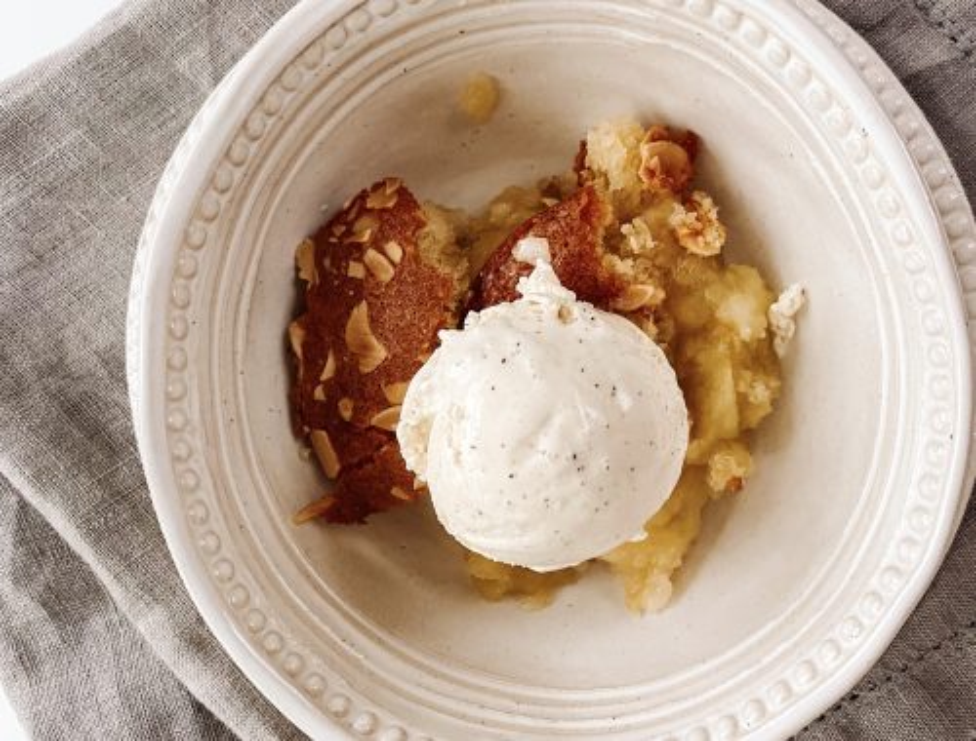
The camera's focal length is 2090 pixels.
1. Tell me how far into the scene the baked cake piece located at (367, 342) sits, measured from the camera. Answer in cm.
44.2 centimetres
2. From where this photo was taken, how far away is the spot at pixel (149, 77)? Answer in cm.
47.0 centimetres
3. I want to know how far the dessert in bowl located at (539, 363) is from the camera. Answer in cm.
41.2 centimetres
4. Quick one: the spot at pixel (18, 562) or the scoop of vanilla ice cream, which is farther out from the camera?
the spot at pixel (18, 562)
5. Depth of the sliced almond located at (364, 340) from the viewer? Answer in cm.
44.2 centimetres
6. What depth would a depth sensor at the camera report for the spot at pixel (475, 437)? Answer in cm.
41.3 centimetres
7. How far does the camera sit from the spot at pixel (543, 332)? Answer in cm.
41.7 centimetres
